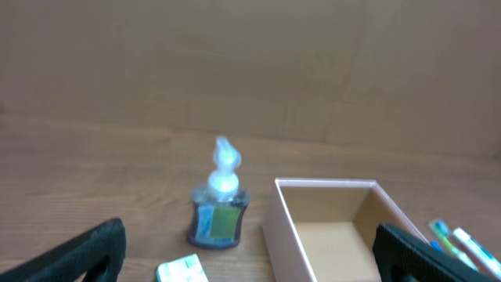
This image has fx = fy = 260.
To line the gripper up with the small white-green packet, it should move 0.087 metres to the left and 0.214 metres down.
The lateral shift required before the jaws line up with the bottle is 0.040 metres to the left.
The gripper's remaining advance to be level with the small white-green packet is 0.144 metres.
